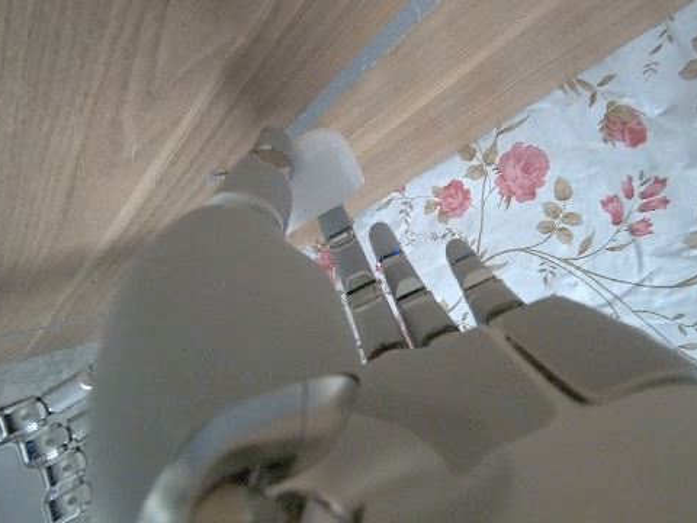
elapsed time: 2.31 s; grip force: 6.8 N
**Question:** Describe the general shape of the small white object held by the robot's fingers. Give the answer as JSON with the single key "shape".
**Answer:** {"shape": "rounded rectangle"}

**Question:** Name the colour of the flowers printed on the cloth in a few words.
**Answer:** Pinkish red

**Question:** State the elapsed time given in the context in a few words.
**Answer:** 2.31 s

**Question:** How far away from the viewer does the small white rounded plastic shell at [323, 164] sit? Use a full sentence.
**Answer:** In camera coordinates, the small white rounded plastic shell at [323, 164] has a depth of 0.135 meters.

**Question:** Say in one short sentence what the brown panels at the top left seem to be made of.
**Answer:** They seem to be made of wood or a wood-effect board.

